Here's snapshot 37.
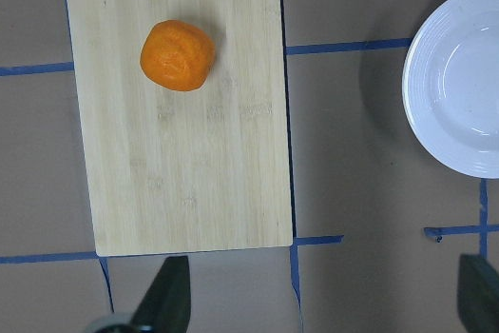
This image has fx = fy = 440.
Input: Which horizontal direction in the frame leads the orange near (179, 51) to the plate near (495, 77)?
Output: right
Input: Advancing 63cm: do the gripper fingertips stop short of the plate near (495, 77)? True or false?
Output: false
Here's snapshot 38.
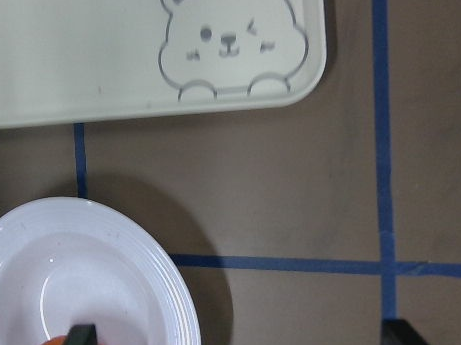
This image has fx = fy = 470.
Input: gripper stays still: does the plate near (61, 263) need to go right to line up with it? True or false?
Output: true
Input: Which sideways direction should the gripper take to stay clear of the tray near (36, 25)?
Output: right
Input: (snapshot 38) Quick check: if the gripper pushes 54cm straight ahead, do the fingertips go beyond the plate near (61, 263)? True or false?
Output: true
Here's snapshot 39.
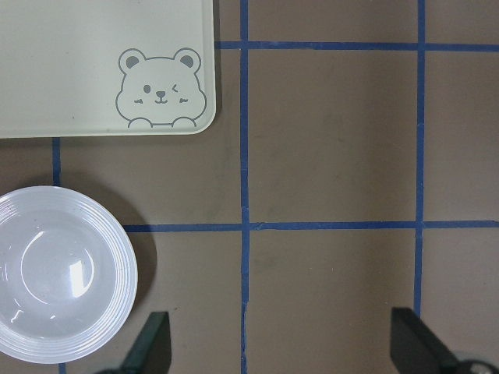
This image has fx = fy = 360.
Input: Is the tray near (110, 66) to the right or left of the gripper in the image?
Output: left
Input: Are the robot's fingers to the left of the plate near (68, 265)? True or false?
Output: false
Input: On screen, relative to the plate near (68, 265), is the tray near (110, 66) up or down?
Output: up
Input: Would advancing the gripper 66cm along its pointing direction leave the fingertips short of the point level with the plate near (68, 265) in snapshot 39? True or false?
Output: false
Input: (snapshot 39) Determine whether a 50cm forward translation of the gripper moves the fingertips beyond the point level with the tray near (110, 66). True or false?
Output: true
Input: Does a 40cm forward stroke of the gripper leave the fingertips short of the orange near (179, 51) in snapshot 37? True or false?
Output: false
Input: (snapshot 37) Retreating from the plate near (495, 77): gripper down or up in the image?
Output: down
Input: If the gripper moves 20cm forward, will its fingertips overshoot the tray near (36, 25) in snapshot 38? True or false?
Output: false
